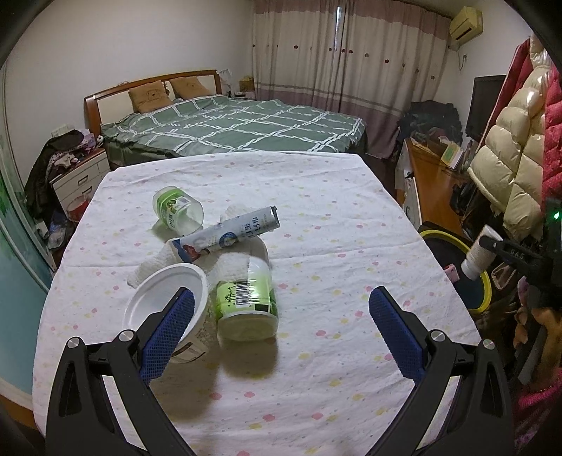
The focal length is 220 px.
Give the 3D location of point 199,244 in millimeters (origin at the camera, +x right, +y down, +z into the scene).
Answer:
(-80, 13, 209)

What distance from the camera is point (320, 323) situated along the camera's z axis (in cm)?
20.5

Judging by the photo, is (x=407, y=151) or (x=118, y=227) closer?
(x=118, y=227)

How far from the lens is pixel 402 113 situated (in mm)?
2222

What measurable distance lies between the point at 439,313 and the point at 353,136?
1389 millimetres

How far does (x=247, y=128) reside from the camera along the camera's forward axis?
4.353ft

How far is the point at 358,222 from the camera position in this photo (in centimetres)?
33.7

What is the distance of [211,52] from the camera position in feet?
7.032

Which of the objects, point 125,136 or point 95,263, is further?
point 125,136

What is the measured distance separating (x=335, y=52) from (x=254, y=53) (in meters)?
1.288

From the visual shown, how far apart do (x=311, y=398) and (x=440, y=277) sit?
253mm

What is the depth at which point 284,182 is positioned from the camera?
1.370ft

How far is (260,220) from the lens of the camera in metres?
0.199

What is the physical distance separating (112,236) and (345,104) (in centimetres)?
311.4

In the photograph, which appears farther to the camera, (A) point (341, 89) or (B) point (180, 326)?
(A) point (341, 89)

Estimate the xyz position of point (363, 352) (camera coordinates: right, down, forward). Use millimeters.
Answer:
(85, 121, 179)

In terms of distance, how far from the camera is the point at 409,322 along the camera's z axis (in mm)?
75
